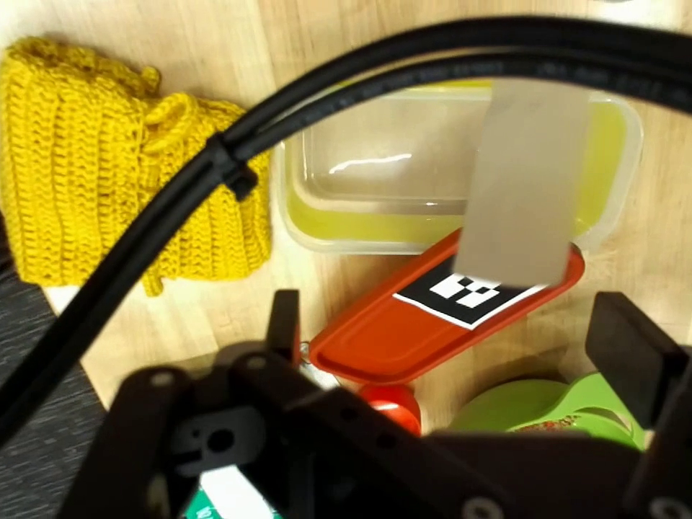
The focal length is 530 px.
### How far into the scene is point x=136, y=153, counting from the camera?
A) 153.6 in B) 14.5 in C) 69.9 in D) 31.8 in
B) 14.5 in

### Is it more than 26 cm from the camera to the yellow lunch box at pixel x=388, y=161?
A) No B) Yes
B) Yes

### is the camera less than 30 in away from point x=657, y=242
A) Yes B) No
A) Yes

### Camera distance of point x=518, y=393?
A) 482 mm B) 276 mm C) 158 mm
A) 482 mm

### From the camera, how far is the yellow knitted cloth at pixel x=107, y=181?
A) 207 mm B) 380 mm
B) 380 mm

